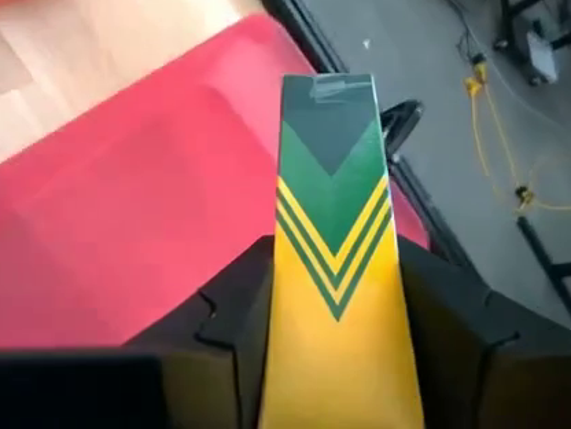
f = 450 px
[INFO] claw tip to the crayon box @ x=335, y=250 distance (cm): 2
